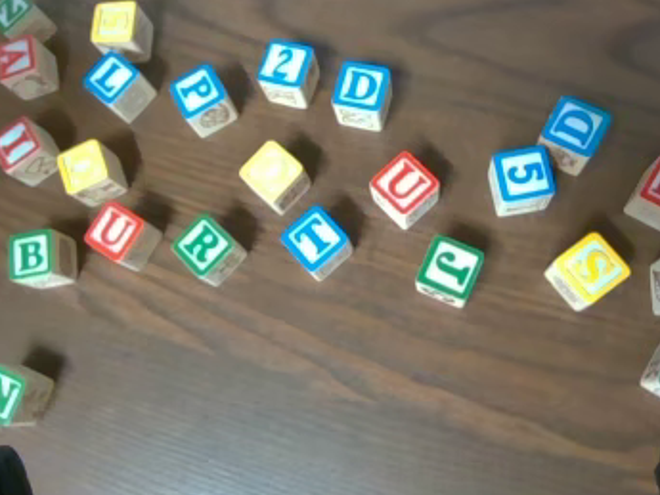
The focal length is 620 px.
From this photo, how wide is the yellow-faced cube at pixel column 588, row 272 in inches?
Approximately 1.4 inches

What's the depth of the yellow-faced cube at pixel column 588, row 272 in this frame in inches?
Approximately 13.1 inches

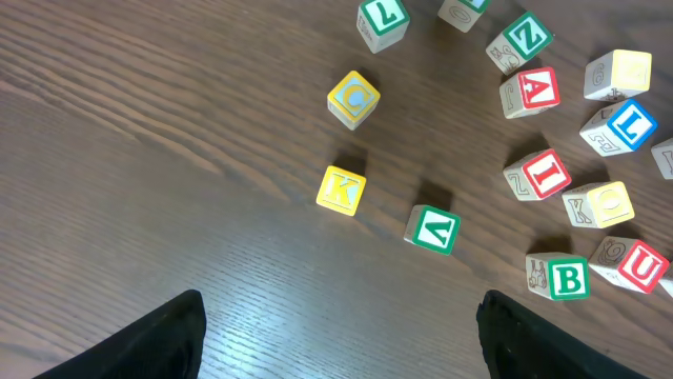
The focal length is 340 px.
What's the depth of the yellow-faced cube at pixel column 342, row 187 in this frame in inches?
Approximately 9.9 inches

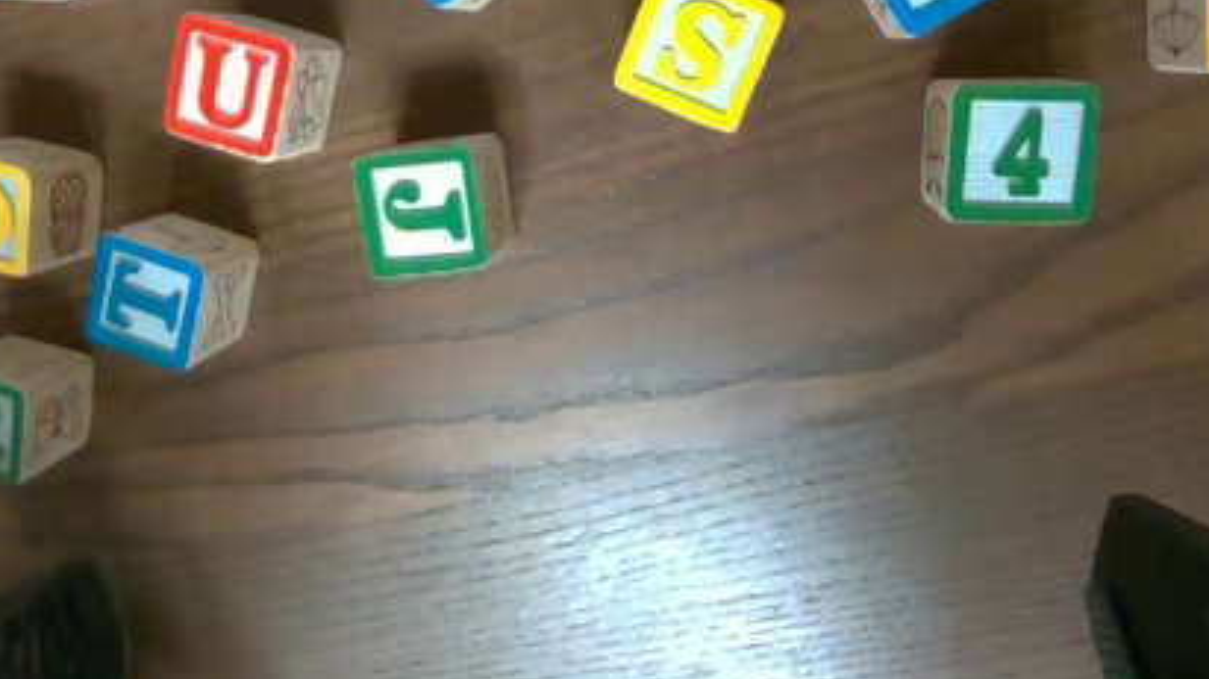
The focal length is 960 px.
What's the depth of the yellow-faced cube at pixel column 707, row 27 in this frame in inches?
Approximately 8.2 inches

